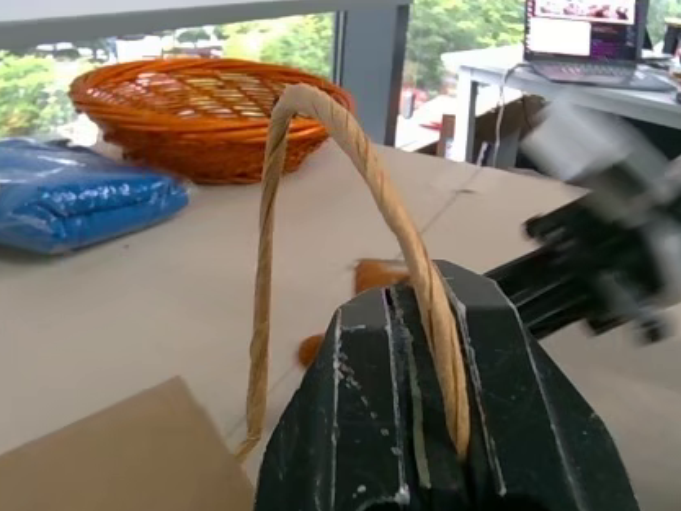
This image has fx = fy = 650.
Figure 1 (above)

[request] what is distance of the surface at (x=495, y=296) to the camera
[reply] about 7.8 centimetres
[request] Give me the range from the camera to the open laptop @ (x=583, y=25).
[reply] about 150.6 centimetres
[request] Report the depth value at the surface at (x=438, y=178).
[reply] about 67.3 centimetres
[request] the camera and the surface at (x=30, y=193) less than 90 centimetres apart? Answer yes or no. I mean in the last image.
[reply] yes
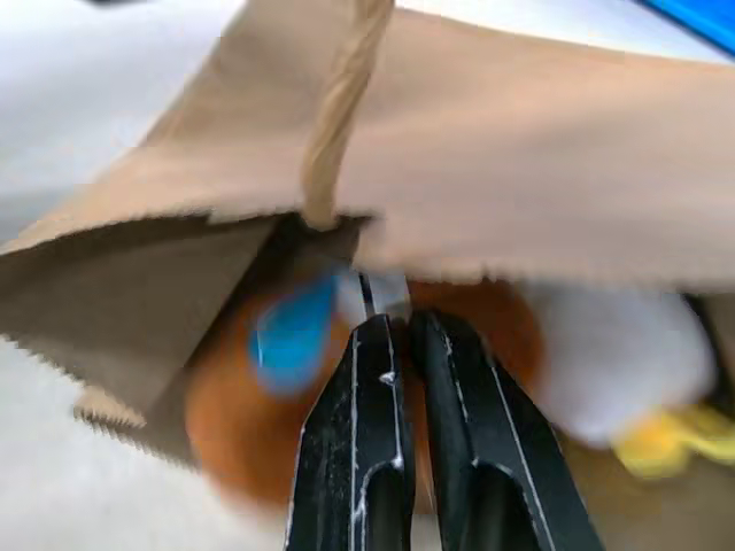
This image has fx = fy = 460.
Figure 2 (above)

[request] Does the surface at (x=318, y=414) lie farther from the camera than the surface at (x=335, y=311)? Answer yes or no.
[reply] no
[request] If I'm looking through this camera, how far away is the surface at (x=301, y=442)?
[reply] about 6.6 centimetres
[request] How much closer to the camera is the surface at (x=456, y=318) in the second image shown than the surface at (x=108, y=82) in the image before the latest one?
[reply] 57.9 centimetres
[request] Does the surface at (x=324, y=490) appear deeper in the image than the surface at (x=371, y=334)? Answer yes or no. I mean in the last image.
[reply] no
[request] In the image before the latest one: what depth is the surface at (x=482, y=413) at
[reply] about 6.2 centimetres
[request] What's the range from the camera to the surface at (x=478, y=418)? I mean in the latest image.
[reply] about 6.4 centimetres
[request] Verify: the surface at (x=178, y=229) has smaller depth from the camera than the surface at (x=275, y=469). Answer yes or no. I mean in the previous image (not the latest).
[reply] no
